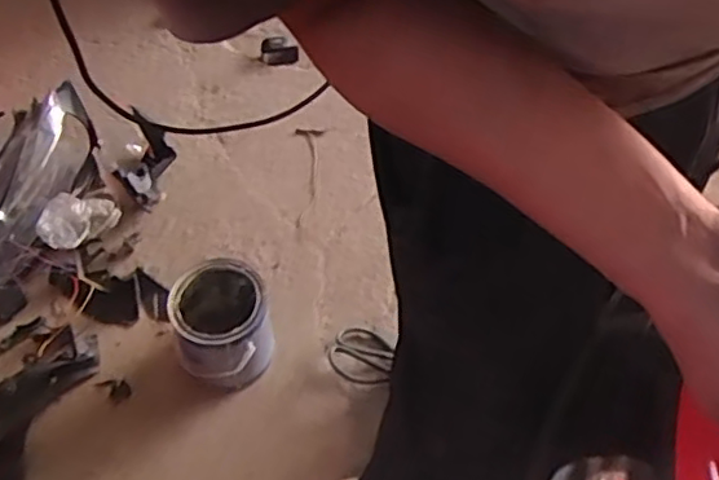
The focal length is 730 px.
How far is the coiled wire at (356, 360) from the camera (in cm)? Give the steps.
Edges: (325, 354), (395, 354)
Actual size ≈ 11.4 cm
Size in the image = 395 − 325 = 70 px
Depth = focal length × actual size / size in the image = 730 × 11.4 / 70 = 118.9 cm
